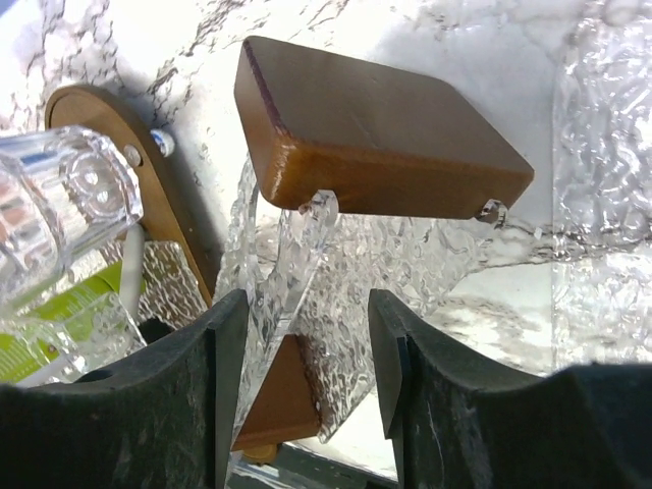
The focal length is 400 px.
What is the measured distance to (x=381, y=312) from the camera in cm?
11.6

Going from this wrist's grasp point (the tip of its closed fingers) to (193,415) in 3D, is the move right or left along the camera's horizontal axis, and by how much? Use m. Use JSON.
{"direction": "left", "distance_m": 0.020}

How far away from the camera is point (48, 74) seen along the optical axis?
263 mm

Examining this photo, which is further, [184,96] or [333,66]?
[184,96]

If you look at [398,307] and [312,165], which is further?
[398,307]

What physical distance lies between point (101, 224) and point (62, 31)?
0.124 meters

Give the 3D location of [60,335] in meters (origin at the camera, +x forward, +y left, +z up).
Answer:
(0.178, 0.120, -0.040)

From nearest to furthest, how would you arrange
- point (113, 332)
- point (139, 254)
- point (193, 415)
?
point (193, 415) → point (113, 332) → point (139, 254)

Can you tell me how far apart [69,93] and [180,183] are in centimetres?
7.5

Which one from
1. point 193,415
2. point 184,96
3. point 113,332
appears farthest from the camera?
point 184,96

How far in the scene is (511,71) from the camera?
13.8cm

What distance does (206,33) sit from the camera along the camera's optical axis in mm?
189

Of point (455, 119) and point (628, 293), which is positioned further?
point (628, 293)

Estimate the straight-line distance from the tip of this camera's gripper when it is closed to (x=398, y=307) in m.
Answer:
0.041

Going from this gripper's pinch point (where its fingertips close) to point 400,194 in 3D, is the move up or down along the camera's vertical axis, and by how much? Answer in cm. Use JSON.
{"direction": "up", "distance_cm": 3.2}

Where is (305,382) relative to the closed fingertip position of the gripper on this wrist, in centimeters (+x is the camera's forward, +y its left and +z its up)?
(7.6, 0.6, -5.8)

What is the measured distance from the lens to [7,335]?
21.0 centimetres

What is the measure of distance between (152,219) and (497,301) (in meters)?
0.194

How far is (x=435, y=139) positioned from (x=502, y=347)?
0.128 m

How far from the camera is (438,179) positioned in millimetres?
106

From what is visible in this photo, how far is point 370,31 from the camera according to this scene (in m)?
0.154

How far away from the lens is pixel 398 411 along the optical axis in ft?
0.306

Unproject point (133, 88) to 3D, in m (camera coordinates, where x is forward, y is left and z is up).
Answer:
(0.230, 0.112, 0.092)

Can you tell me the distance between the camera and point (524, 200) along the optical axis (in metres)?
0.156

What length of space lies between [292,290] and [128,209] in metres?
0.162

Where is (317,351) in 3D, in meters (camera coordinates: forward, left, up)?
(0.216, 0.006, -0.057)

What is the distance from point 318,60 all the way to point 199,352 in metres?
0.092
